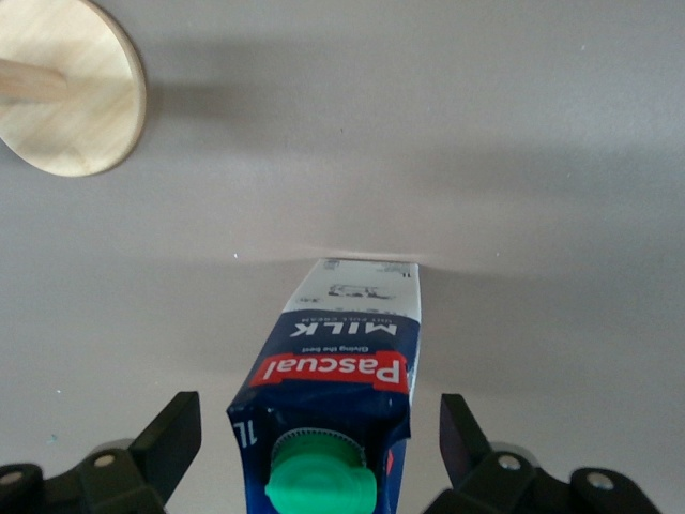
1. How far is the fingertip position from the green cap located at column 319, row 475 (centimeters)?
Estimated at 3.9 centimeters.
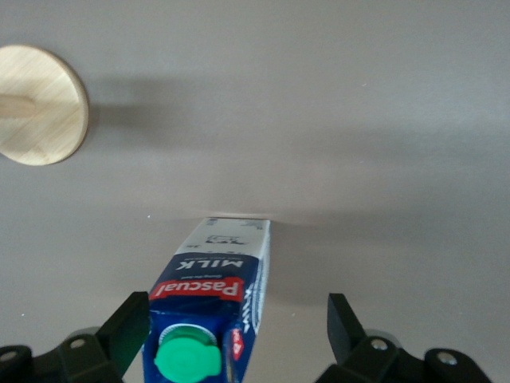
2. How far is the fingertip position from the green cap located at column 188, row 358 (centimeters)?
Estimated at 3.6 centimeters.
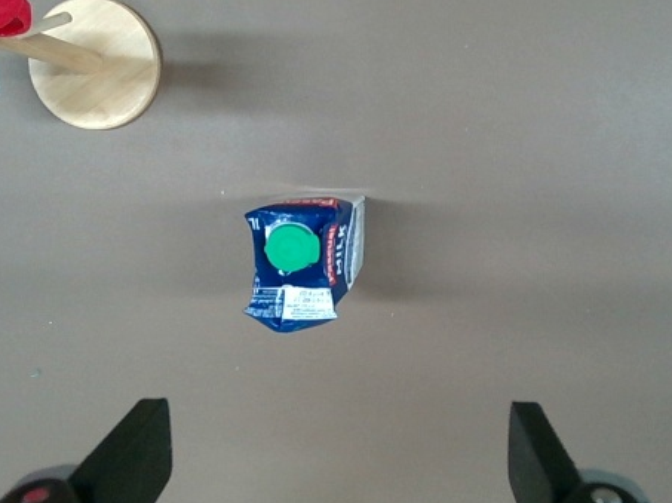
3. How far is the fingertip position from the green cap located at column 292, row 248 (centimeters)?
Estimated at 17.8 centimeters.
